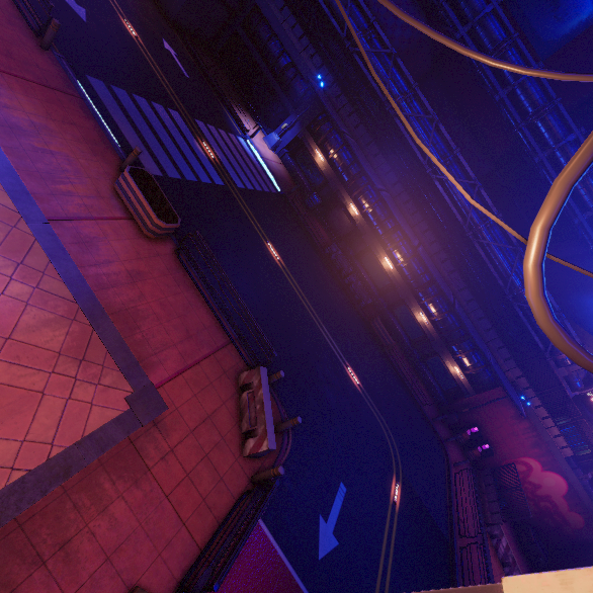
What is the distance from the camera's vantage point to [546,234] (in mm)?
3558

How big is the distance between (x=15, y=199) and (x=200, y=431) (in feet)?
23.6

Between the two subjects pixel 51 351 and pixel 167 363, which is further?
pixel 167 363

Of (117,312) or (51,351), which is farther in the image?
(117,312)

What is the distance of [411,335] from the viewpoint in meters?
26.7

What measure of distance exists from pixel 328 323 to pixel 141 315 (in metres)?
11.3

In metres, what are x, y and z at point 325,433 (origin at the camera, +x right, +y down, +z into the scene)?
(1.17, 5.51, 12.91)

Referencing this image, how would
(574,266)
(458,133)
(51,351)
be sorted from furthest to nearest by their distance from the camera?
(458,133) → (51,351) → (574,266)

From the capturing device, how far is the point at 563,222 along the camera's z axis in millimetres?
36860

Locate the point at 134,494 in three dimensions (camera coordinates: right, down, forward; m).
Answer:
(-3.29, 4.02, 6.60)

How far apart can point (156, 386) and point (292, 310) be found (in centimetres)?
867

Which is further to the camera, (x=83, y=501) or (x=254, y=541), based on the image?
(x=254, y=541)

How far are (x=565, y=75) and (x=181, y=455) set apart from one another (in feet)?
30.7

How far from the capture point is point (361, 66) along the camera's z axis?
71.7 ft

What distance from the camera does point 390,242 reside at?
25.2 m

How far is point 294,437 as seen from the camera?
37.5 feet

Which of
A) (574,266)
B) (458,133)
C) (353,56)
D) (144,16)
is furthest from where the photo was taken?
(458,133)

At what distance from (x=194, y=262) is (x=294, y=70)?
21218 mm

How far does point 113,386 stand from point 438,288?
23.4m

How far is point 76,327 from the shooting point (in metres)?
7.43

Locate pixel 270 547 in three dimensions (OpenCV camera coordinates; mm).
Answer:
(-676, 6667, 8508)

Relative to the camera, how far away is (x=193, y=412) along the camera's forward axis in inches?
339

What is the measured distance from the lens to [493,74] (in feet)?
74.4
